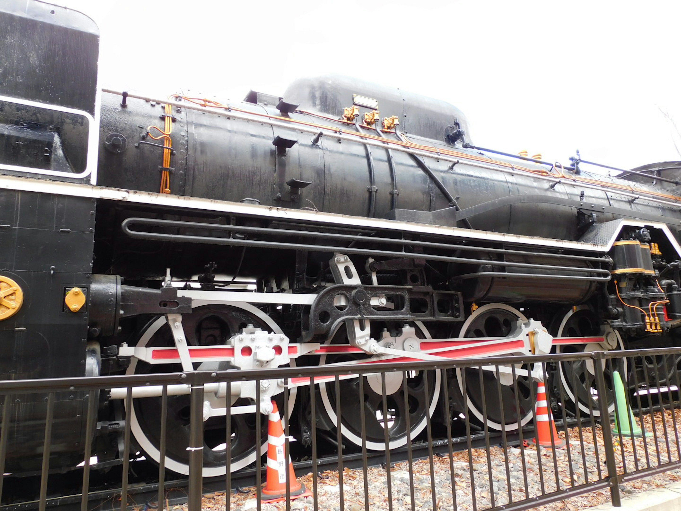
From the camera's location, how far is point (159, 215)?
3.24 metres

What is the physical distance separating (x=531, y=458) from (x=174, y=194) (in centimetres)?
367

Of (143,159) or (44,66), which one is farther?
(143,159)

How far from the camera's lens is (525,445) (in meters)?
4.60

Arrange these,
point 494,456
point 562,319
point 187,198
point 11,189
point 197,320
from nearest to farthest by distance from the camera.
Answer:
point 11,189
point 187,198
point 197,320
point 494,456
point 562,319

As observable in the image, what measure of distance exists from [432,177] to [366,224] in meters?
1.36

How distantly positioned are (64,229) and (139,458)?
1965mm

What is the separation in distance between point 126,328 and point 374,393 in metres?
2.15

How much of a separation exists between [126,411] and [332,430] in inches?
86.8

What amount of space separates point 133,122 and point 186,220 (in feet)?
2.55

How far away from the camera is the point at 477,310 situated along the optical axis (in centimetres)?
485

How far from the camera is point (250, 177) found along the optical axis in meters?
3.69

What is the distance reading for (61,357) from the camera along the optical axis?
2.41 metres

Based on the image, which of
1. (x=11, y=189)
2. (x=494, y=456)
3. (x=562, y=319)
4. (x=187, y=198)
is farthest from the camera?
(x=562, y=319)

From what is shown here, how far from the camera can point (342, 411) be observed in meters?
3.96

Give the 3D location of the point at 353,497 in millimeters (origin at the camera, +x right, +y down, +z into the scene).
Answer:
(89, 1635, 3158)

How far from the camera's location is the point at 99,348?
2746 mm

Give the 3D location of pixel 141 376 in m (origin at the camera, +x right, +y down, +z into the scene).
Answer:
(-0.81, 0.49, 1.91)

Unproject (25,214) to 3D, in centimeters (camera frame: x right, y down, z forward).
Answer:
(-162, -21, 240)

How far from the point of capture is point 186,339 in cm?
357

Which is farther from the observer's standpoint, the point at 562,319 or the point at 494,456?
the point at 562,319

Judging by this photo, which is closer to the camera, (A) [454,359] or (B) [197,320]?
(A) [454,359]

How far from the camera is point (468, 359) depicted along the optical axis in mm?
2686
